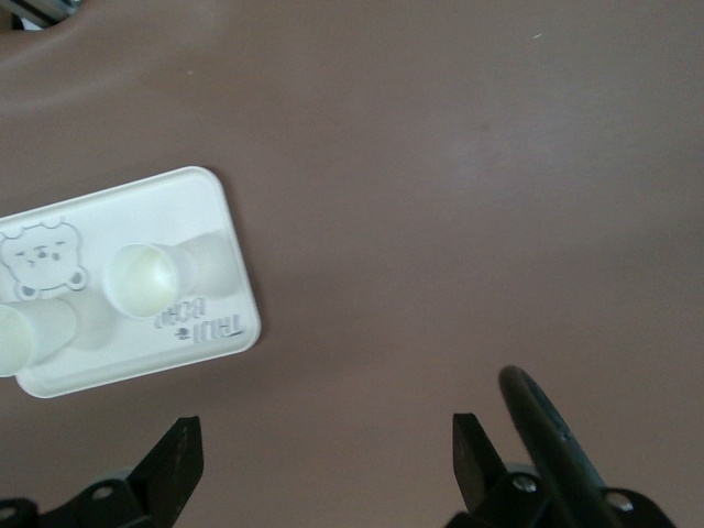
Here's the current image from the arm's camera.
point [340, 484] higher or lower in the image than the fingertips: Lower.
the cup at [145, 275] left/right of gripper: Left.
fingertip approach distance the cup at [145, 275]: 30.6 cm.
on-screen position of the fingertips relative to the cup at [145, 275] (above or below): Below.
